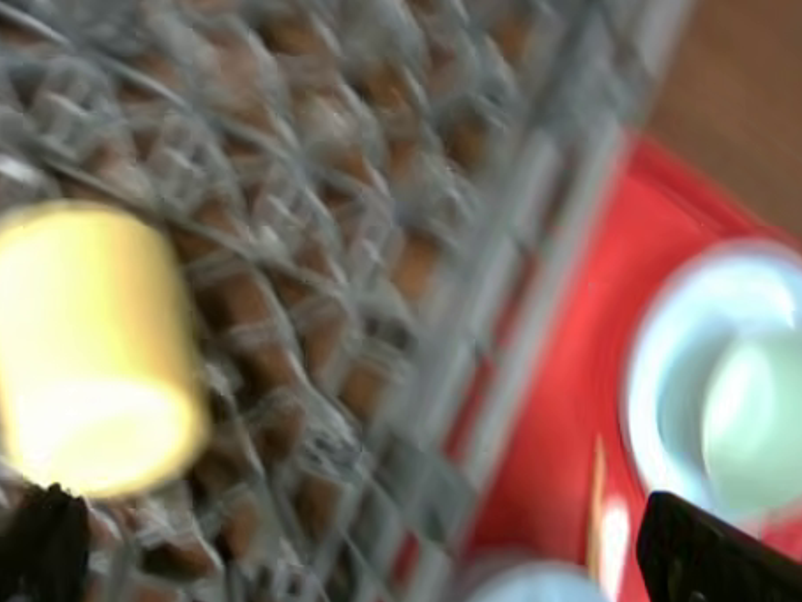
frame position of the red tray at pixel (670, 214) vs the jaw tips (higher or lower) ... Higher
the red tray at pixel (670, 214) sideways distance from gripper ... Right 196mm
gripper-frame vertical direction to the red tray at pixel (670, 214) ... Down
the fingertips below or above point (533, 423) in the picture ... Below
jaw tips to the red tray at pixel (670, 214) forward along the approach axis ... 286mm
